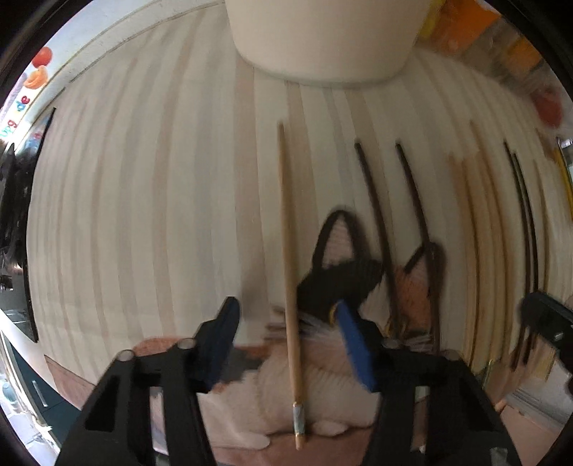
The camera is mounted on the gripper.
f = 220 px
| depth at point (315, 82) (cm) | 12.9 |
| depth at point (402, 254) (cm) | 12.0 |
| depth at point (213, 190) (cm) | 12.7 |
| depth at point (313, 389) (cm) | 11.2 |
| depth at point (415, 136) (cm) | 12.8 |
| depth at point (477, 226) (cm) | 11.7 |
